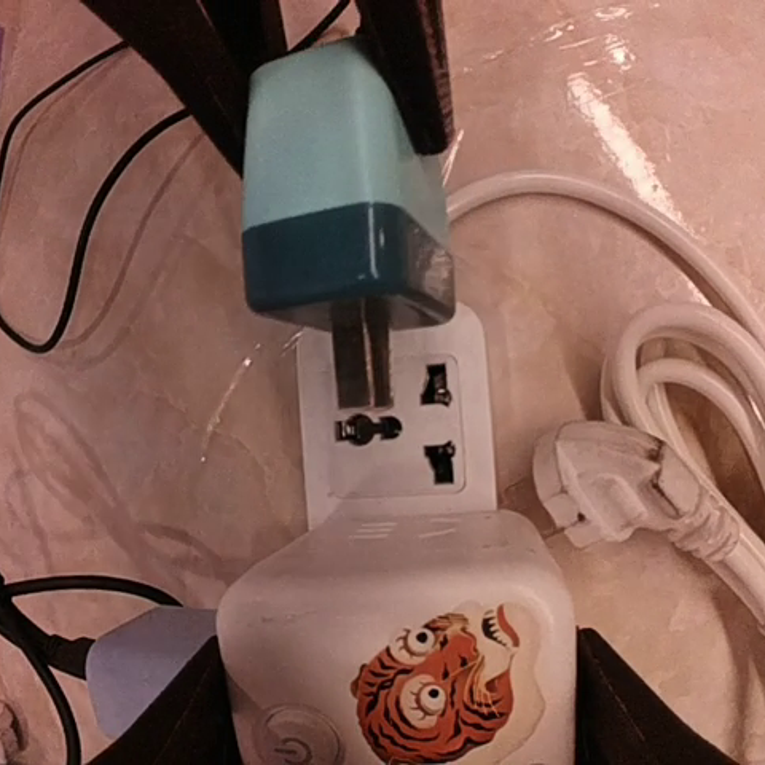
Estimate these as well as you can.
Query: From the gripper's fingertips, which is farther away: the tiger sticker or the white power strip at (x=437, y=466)?
Result: the white power strip
Query: Which direction on screen, down or up, brings the teal plug to the tiger sticker?
Result: down
Query: The teal plug is the target. Does the white power strip need to go farther from the camera or closer to it to reach it? Answer with one word.
Result: closer
